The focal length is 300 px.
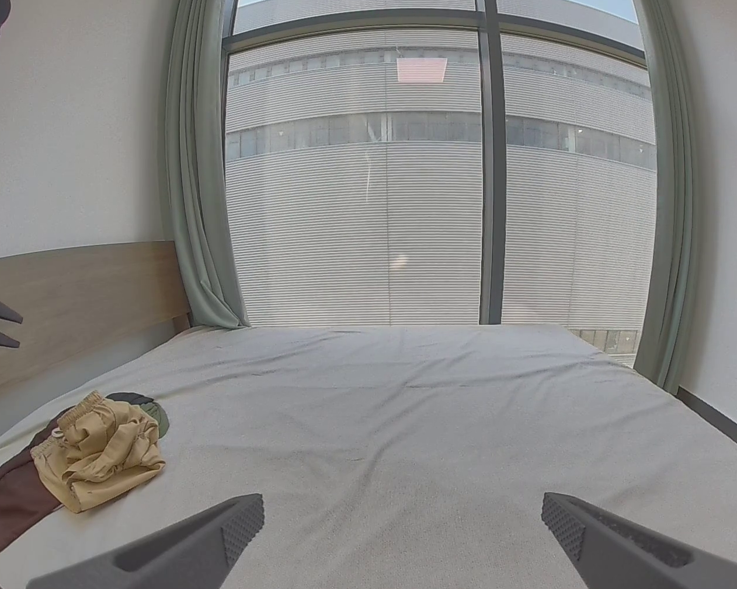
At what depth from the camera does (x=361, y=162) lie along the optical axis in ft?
5.00

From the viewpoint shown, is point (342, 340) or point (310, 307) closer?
point (342, 340)

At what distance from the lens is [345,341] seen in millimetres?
1222

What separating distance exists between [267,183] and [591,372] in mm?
1699

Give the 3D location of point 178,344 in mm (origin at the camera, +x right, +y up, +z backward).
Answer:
(-866, -199, -1257)

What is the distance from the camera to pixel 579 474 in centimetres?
37.1

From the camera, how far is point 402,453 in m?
0.50

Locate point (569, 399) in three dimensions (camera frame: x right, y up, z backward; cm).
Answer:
(50.5, -25.1, -62.8)

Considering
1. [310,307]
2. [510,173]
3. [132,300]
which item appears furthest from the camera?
[310,307]

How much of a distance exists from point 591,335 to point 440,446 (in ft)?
4.48

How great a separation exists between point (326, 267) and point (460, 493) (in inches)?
53.50

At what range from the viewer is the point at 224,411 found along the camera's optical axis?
2.236ft

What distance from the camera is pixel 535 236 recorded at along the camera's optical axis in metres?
1.36

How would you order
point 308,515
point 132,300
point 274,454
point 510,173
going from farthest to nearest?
point 510,173 → point 132,300 → point 274,454 → point 308,515

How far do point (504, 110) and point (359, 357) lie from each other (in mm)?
1309

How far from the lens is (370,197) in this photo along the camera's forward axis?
1544 mm

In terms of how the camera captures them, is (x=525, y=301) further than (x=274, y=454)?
Yes

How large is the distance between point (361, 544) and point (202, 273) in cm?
146.0

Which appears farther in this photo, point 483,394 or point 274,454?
point 483,394

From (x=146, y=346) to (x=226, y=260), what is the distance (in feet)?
1.84

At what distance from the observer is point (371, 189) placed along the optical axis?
60.53 inches

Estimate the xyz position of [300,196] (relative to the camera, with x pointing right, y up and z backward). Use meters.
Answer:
(-0.359, 0.516, -1.583)

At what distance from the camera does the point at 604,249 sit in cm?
130.2
